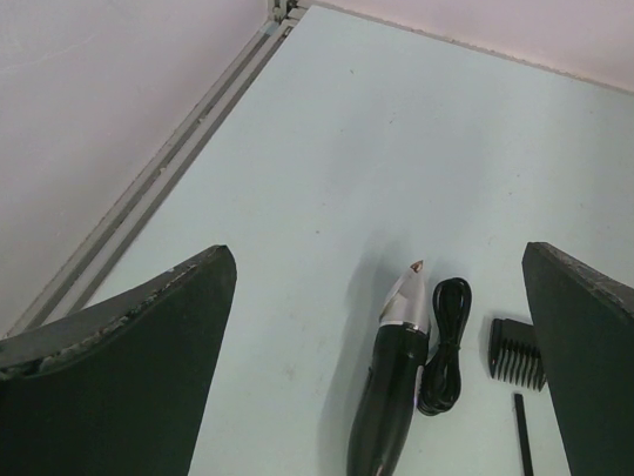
How far does the small black comb attachment sit from the gripper fingertips? Roughly is fine. Tell me briefly.
The small black comb attachment is 29 cm away.
